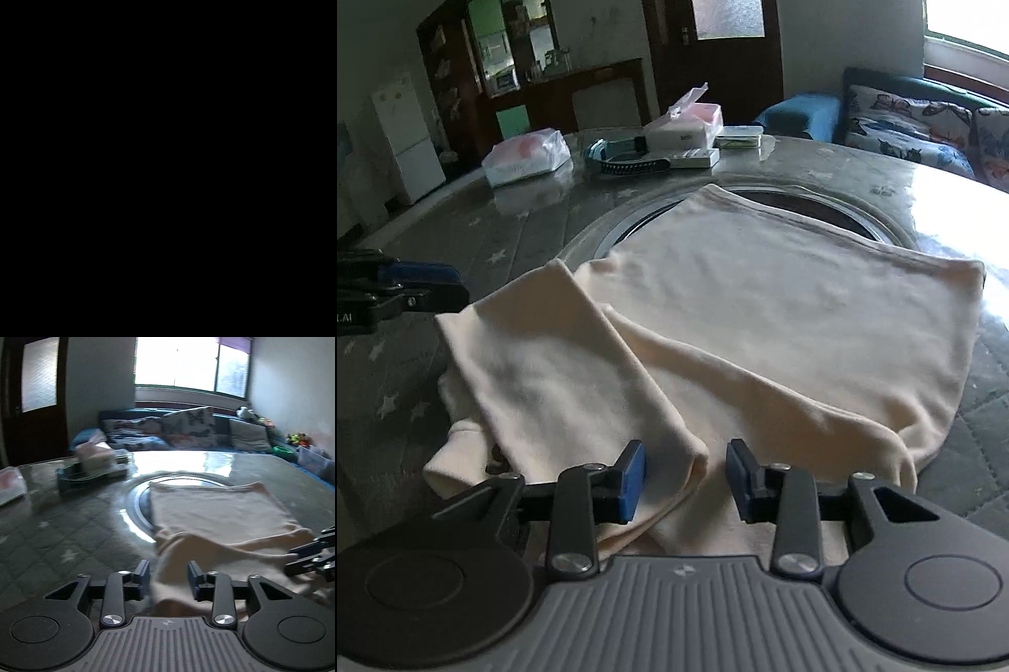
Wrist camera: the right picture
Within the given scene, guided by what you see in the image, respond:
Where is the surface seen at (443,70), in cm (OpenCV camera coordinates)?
(-258.2, -303.3, 296.7)

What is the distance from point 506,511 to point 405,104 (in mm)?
4495

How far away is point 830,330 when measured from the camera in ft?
0.736

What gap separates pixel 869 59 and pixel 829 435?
7.065 feet

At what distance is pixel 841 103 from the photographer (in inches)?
58.89

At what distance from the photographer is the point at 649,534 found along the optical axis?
0.441ft

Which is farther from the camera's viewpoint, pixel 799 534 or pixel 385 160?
pixel 385 160

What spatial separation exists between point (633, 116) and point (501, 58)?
2426 millimetres

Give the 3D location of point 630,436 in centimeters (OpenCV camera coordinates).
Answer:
(-1.8, 4.2, 15.8)

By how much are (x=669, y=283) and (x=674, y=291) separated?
0.011 m

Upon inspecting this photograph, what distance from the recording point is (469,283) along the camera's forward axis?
0.341m

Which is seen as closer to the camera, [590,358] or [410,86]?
[590,358]

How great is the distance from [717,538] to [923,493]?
0.337ft

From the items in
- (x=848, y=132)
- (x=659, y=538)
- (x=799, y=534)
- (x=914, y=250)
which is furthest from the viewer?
(x=848, y=132)

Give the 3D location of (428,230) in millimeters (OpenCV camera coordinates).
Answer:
(-382, -169, 496)

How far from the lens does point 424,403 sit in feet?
0.762

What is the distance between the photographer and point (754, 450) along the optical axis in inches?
5.98

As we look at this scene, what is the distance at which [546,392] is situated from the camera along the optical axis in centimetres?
17.9

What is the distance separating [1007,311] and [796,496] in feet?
0.908

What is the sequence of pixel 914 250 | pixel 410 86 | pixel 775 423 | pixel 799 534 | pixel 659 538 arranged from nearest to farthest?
pixel 799 534 < pixel 659 538 < pixel 775 423 < pixel 914 250 < pixel 410 86

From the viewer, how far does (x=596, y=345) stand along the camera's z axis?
192 mm

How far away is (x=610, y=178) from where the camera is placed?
478 millimetres
